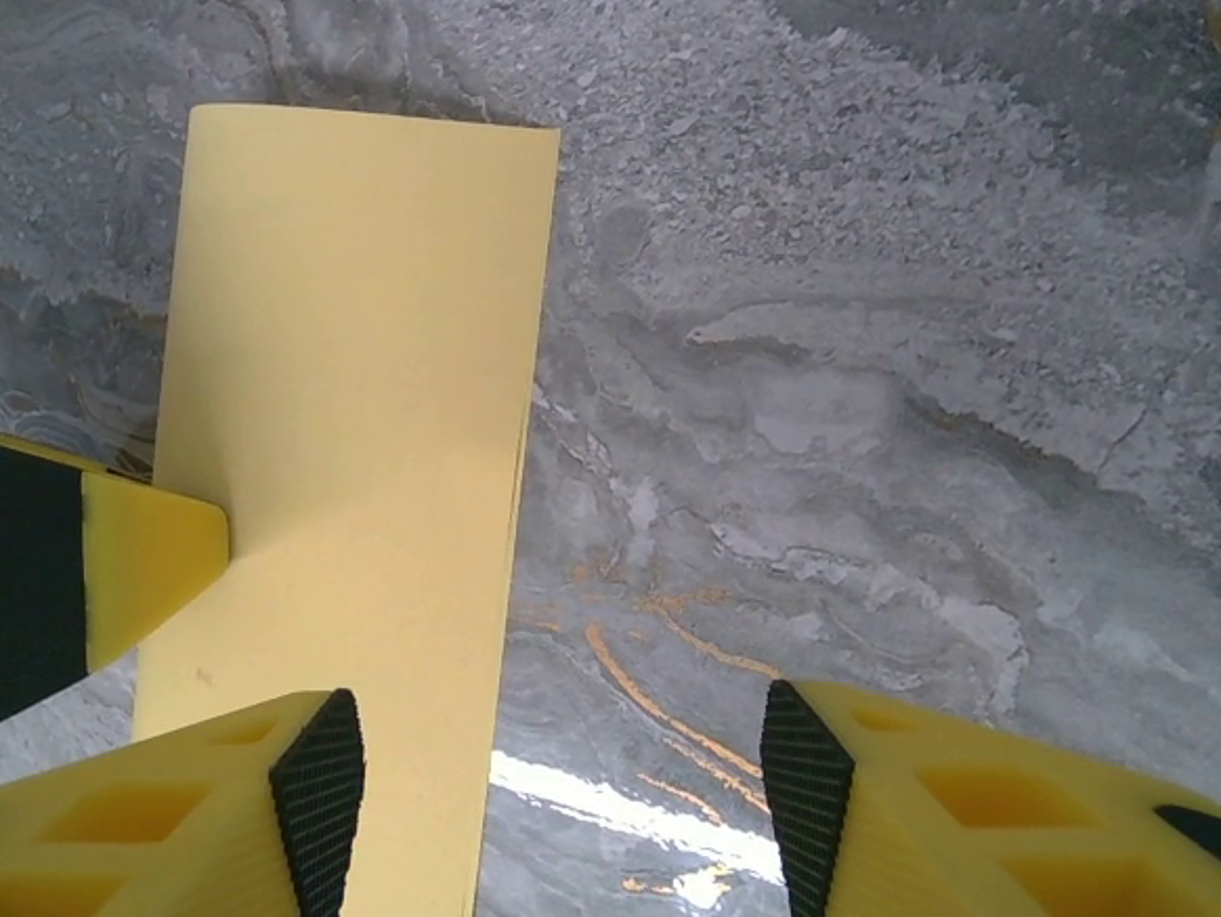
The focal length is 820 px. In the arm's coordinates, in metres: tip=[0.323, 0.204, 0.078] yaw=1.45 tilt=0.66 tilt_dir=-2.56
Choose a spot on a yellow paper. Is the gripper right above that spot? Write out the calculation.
Yellow paper: at (361, 275)
Where the gripper would land: (716, 616)
Gap right in the image ≈ -0.073 m
Gap up in the image ≈ 0.070 m
Image right, in the arm's axes = (cos(yaw), sin(yaw)) = (cos(1.45), sin(1.45)) = (0.121, 0.993)
Image up, in the arm's axes = (-sin(yaw), cos(yaw)) = (-0.993, 0.121)
Move = gap right * image right + gap up * image up = -0.073 * (0.121, 0.993) + 0.070 * (-0.993, 0.121) = (-0.078, -0.064) m
Target = tip + move = (0.323, 0.204) + (-0.078, -0.064) = (0.245, 0.140) m
Distance to move = sqrt((-0.078)^2 + (-0.064)^2) = 0.101 m
Lined up (within 0.02 m)? 0.101 >= 0.02, so no
